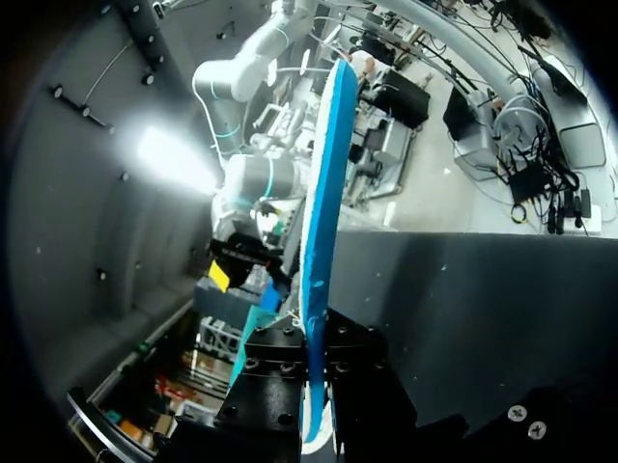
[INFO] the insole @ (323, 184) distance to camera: 0.2 ft
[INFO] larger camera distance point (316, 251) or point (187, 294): point (187, 294)
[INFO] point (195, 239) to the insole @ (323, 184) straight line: 16.9 ft
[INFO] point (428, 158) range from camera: 4.7 ft
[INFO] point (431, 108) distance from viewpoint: 5.0 ft
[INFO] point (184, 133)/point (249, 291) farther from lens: point (184, 133)
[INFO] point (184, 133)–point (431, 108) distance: 10.6 ft
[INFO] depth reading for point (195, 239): 14.2 ft
